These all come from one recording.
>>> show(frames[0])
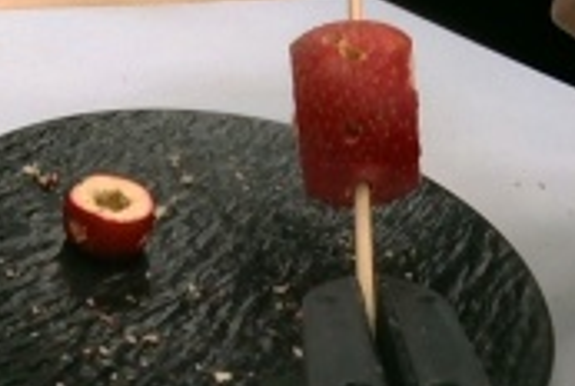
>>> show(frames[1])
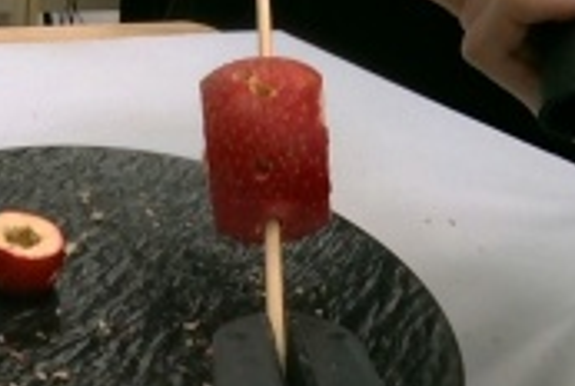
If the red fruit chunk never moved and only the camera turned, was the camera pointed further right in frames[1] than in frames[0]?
Yes

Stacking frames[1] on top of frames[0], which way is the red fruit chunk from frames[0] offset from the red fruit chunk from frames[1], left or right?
Right

